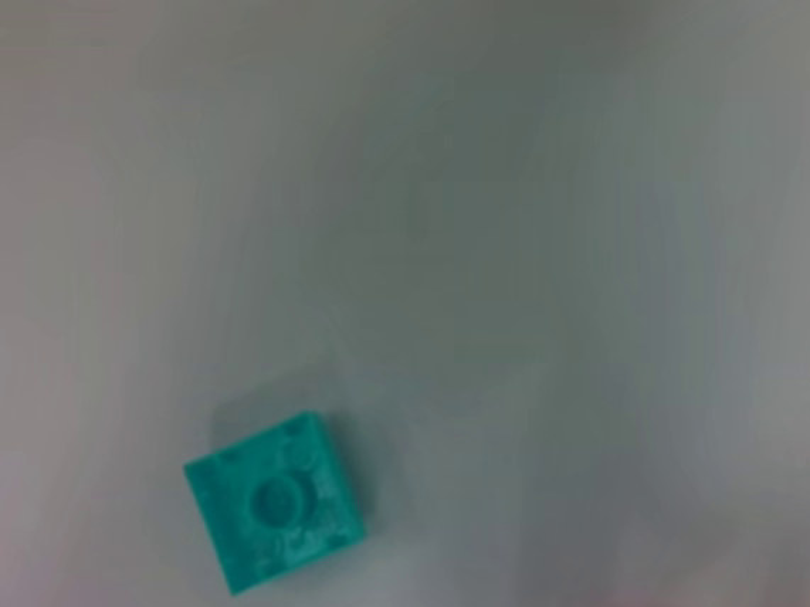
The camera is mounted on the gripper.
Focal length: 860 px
required jaw opening for the green block located at (273, 492) = 1.3 inches
sensor-to-green block located at (273, 492) distance = 7.8 inches
